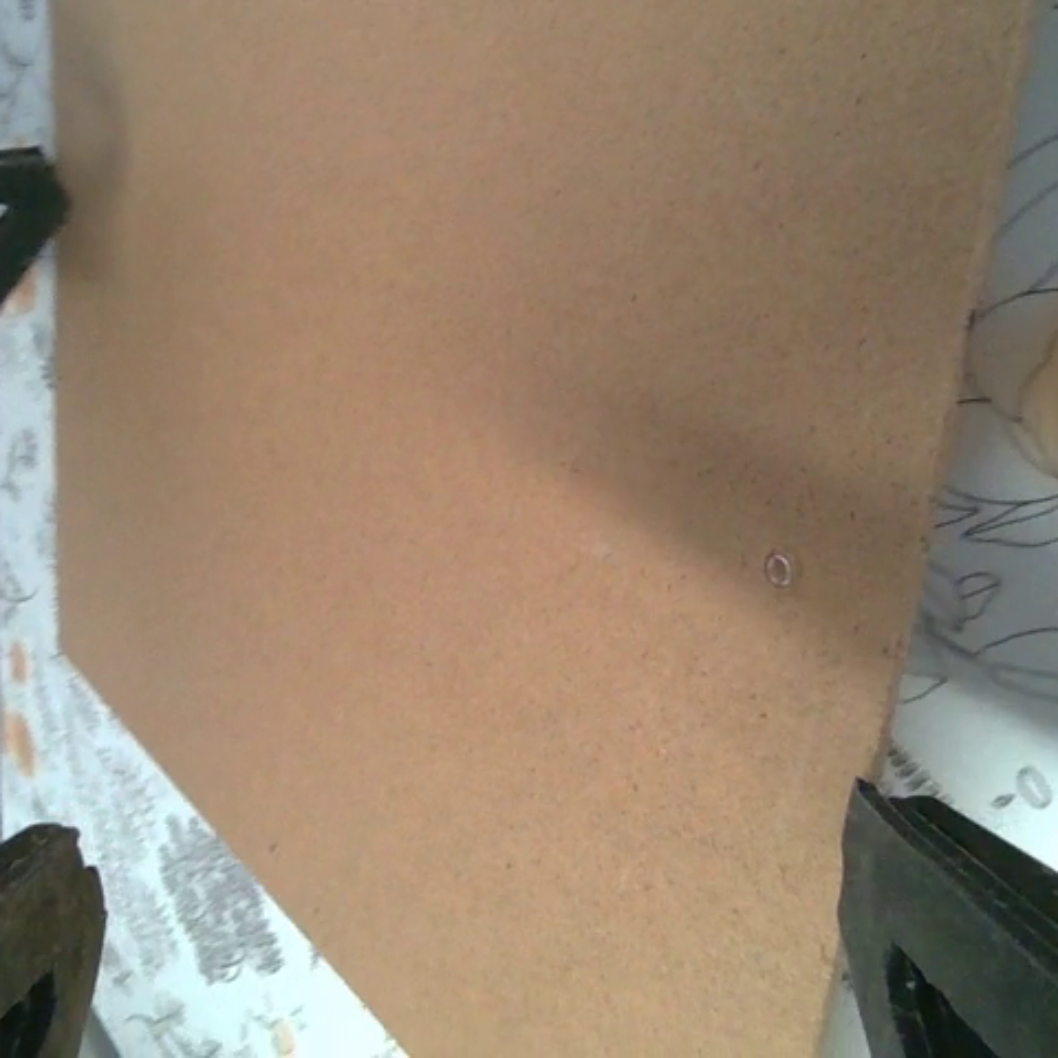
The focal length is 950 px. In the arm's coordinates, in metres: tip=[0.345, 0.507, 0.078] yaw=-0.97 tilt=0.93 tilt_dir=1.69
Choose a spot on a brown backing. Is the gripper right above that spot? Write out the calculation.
Brown backing: pixel (516, 263)
Going straight down, the gripper lands at: (780, 762)
Offset right in the image ≈ -0.048 m
Offset up in the image ≈ 0.075 m
Image right, in the arm's axes = (cos(yaw), sin(yaw)) = (cos(-0.97), sin(-0.97)) = (0.565, -0.825)
Image up, in the arm's axes = (-sin(yaw), cos(yaw)) = (0.825, 0.565)
Move = offset right × image right + offset up × image up = -0.048 × (0.565, -0.825) + 0.075 × (0.825, 0.565) = (0.035, 0.082) m
Target = tip + move = (0.345, 0.507) + (0.035, 0.082) = (0.380, 0.589) m
Distance to move = √(0.035² + 0.082²) = 0.089 m
Lined up (within 0.02 m)? 0.089 ≥ 0.02, so no
